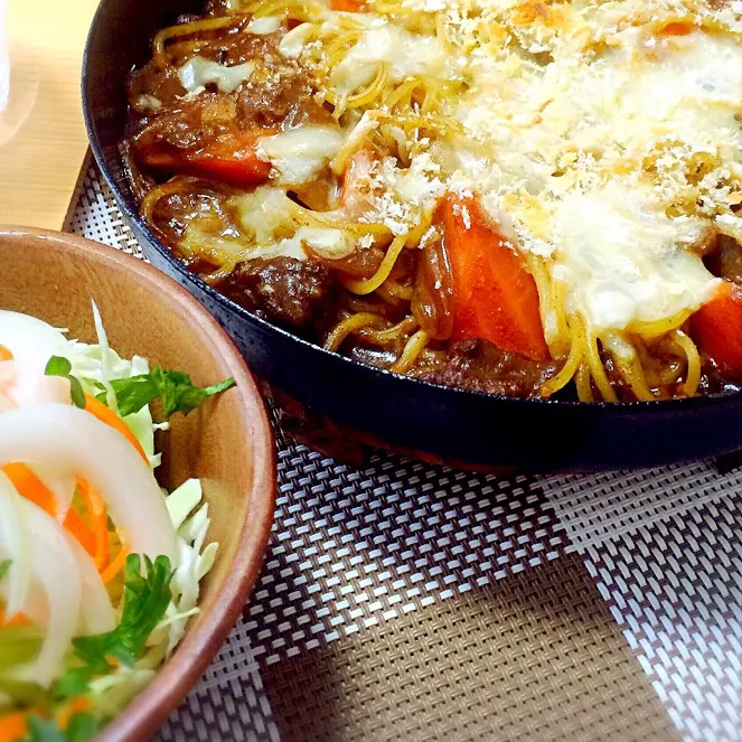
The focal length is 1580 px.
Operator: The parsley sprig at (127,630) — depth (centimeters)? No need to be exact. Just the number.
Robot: 32
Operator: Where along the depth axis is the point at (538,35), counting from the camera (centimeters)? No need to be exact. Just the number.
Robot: 49
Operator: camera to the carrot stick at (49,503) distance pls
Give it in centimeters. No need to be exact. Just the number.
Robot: 32
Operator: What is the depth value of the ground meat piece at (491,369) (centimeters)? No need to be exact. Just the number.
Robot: 41
